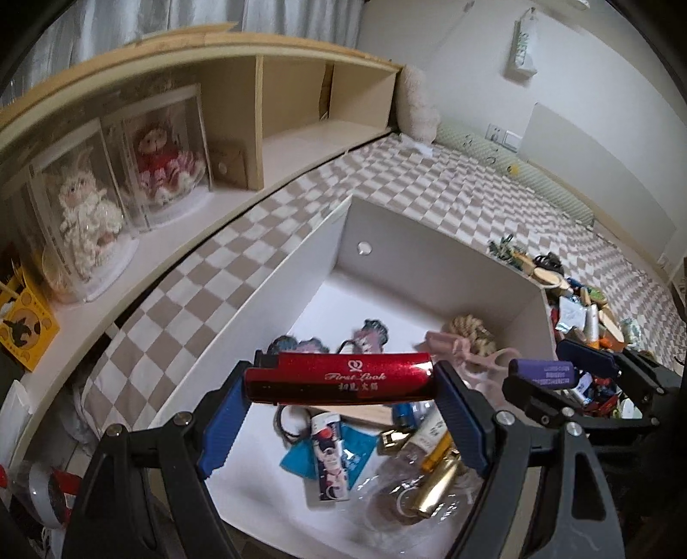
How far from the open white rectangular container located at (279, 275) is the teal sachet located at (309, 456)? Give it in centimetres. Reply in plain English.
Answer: The teal sachet located at (309, 456) and the open white rectangular container located at (279, 275) are 15.6 cm apart.
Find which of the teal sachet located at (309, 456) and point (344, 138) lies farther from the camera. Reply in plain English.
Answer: In terms of distance to the camera, between the teal sachet located at (309, 456) and point (344, 138) the larger belongs to point (344, 138).
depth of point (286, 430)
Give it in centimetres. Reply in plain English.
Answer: Looking through the camera, point (286, 430) is about 21.6 cm away.
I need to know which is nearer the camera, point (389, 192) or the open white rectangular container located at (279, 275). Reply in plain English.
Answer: Measured from the camera, the closer of point (389, 192) and the open white rectangular container located at (279, 275) is the open white rectangular container located at (279, 275).
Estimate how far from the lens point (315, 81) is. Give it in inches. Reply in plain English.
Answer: Measured from the camera, point (315, 81) is 28.4 in away.
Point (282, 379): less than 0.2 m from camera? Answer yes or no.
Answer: yes
